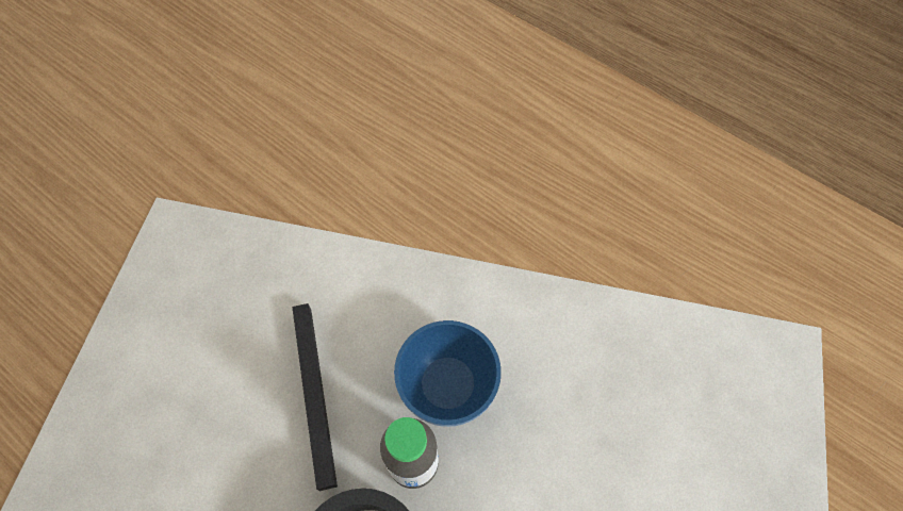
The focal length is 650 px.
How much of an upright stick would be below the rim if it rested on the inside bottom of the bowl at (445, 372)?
Approximately 3.8 cm
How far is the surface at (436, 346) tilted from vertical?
Approximately 38 degrees
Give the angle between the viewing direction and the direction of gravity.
Approximately 27 degrees
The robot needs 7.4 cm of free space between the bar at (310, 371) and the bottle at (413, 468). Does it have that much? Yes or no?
No
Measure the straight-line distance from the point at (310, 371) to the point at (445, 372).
Approximately 12.4 cm
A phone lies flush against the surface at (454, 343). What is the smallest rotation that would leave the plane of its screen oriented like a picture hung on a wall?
Approximately 35 degrees
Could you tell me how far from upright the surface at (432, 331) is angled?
Approximately 11 degrees
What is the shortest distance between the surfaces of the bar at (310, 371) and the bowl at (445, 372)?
Approximately 7.0 cm
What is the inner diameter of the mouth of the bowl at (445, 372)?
Approximately 8.5 cm
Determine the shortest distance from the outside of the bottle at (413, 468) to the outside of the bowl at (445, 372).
Approximately 0.8 cm
